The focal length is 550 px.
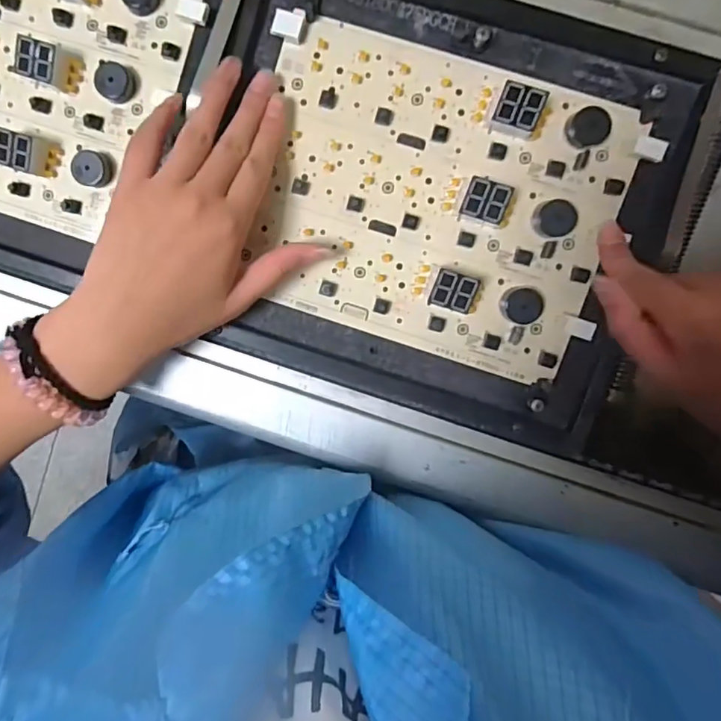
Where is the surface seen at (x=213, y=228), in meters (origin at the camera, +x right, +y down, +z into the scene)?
(-0.074, -0.067, 0.264)

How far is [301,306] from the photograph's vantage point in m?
0.337

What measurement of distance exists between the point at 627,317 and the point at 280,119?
0.213 meters

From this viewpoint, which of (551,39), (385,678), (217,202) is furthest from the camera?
(551,39)

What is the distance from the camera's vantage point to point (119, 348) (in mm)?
262

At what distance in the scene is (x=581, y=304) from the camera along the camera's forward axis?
13.57 inches

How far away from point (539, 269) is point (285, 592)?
0.231 metres

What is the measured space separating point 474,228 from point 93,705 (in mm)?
292

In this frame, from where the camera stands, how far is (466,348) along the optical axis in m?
0.348

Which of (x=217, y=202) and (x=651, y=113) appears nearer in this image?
(x=217, y=202)

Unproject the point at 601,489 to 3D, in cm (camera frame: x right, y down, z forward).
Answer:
(14.0, 7.5, 36.0)

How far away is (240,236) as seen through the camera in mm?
278

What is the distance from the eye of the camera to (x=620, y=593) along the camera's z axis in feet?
0.954

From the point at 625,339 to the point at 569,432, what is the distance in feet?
0.258

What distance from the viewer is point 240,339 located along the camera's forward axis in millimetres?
338

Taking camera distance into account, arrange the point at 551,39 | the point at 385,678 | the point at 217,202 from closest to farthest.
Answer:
the point at 385,678, the point at 217,202, the point at 551,39

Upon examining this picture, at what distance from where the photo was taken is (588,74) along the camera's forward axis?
12.71 inches

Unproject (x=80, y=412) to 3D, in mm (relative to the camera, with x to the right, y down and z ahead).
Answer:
(-145, 26, 271)

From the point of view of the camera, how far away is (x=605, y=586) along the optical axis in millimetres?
293

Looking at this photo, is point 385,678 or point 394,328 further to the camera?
point 394,328

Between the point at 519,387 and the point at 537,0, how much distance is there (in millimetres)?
222

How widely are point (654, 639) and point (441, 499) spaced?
0.124 meters
